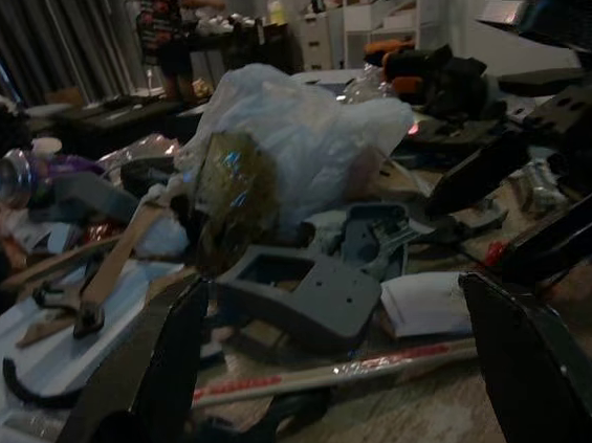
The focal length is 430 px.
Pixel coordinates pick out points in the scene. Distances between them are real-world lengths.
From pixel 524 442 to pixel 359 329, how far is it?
0.471ft

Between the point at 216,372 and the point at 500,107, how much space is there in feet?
1.39

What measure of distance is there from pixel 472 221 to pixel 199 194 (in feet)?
0.65

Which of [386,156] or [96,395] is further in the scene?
[386,156]

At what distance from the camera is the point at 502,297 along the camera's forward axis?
0.09 m

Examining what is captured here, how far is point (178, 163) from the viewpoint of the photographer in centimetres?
32.0

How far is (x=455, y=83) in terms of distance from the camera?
1.627 ft

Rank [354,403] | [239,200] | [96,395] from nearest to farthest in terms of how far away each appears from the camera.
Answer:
[96,395] → [354,403] → [239,200]

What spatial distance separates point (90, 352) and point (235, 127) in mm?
164

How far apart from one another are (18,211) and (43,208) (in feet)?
0.09

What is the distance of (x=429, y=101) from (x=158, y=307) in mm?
563

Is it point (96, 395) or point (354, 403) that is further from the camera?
point (354, 403)

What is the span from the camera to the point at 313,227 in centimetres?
30.8

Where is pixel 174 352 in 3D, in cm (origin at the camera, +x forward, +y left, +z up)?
(8.2, 2.3, -2.5)

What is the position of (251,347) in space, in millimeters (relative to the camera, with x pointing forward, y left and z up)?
(255, 26, -75)

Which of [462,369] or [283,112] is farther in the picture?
[283,112]

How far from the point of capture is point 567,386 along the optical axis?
0.221 ft

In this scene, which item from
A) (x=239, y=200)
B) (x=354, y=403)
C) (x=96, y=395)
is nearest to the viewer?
(x=96, y=395)

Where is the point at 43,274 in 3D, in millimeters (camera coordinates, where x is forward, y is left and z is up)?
(315, 184, -39)

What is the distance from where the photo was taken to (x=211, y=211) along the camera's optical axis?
292 millimetres

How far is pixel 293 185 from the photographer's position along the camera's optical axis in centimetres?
31.1

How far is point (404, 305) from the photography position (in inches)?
9.54

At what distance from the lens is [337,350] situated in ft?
0.75
